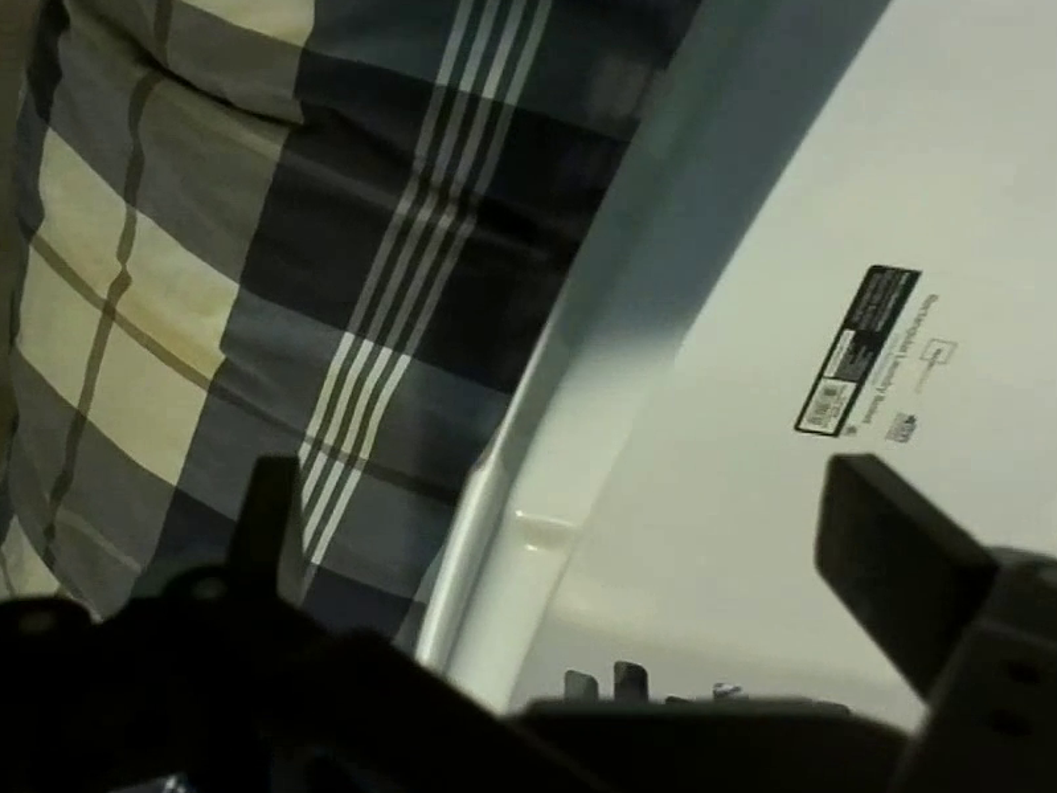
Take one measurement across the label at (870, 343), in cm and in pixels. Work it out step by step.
Physical size ~ 9.5 cm
Edges: (827, 436), (905, 269)
Size in pixels = sqrt((905 - 827)**2 + (436 - 269)**2) = 184 px
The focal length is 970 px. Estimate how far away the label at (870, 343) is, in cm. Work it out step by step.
Distance from the camera = focal length * physical size / size in pixels = 970 * 9.5 / 184 = 50.1 cm
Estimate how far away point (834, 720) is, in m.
0.094
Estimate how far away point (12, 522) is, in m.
0.706
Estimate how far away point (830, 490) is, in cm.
15.9
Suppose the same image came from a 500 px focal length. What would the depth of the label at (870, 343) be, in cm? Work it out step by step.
Distance from the camera = focal length * physical size / size in pixels = 500 * 9.5 / 184 = 25.8 cm
